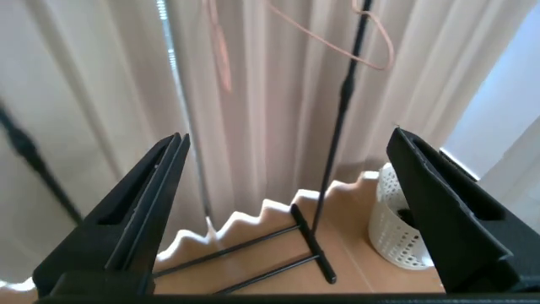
Prompt: Checking: how far is pixel [43, 16] from my camera right now?
Response: 0.554 metres

Prompt: Checking: how far is pixel [375, 83] from my camera right now?
Response: 1.084 metres

Prompt: Which one is closer to the lens, pixel [451, 54] or pixel [308, 76], in this image?
Response: pixel [308, 76]

Prompt: So how far away from us is pixel [391, 115] in this picture?
Response: 1.254 metres

Prompt: What's the length of the vector from pixel [451, 54] to pixel [364, 101]?
Response: 0.406 metres

Prompt: Which is nearer in depth, pixel [364, 101] or pixel [175, 31]?
Response: pixel [175, 31]

